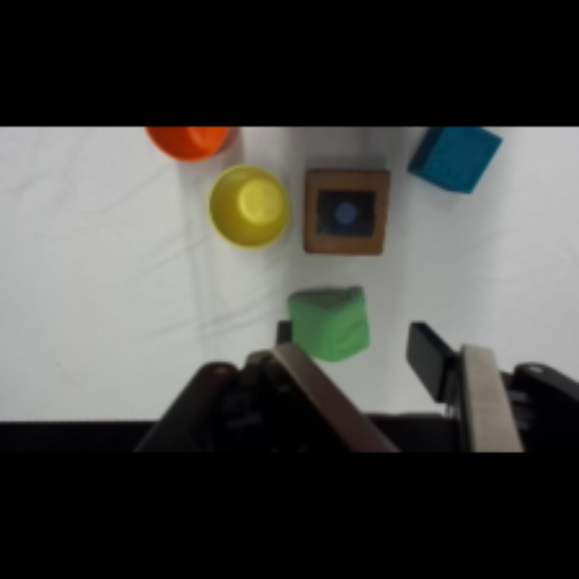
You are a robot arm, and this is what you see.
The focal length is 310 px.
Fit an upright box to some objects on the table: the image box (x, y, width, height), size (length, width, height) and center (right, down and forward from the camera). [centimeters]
1. yellow cup: [209, 165, 81, 83]; [7.9, 7.3, 6.8]; [-4.0, -8.9, 34.3] cm
2. green block: [287, 290, 83, 72]; [9.7, 8.0, 4.1]; [5.0, 4.5, 39.8] cm

